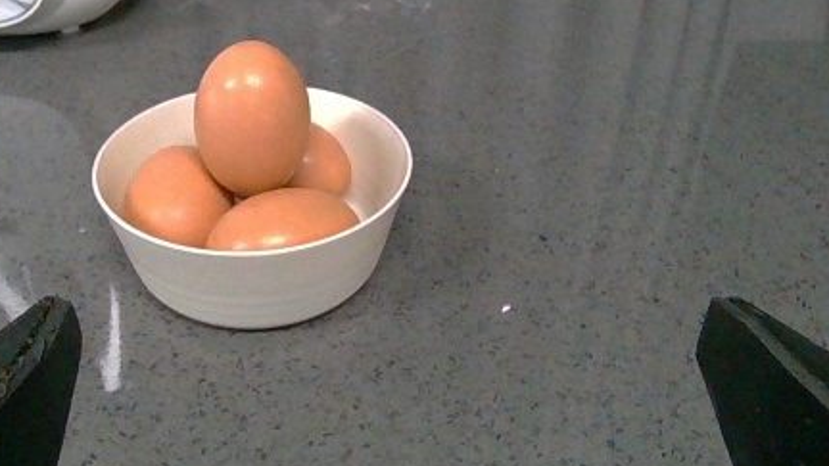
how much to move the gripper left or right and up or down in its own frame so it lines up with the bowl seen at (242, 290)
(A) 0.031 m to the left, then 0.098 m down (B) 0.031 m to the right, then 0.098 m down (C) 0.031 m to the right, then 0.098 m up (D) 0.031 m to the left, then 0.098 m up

(A) 0.031 m to the left, then 0.098 m down

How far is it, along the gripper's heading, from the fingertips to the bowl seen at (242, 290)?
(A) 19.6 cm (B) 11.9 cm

(B) 11.9 cm

